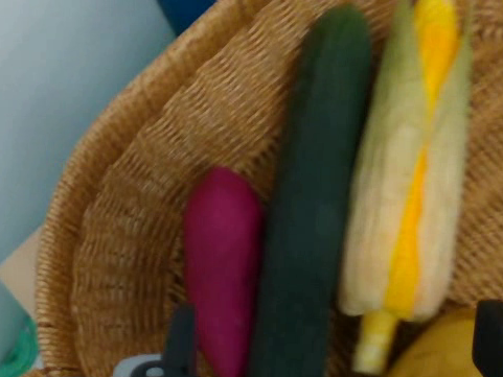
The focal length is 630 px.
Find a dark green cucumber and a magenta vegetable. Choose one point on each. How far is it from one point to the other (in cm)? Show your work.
Dark green cucumber: pixel (328, 98), depth ~ 32.8 cm
Magenta vegetable: pixel (224, 209), depth ~ 32.4 cm
Gap across the image ~ 7.9 cm
Depth gap = 32.8 - 32.4 = 0.4 cm
Straight-line distance = sqrt(gap across the image**2 + depth gap**2) = sqrt(7.9**2 + 0.4**2) = 7.9 cm
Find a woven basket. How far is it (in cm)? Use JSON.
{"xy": [205, 107], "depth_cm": 35.1}
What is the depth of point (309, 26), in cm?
35.6
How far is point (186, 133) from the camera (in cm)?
35.4
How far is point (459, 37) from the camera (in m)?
0.325
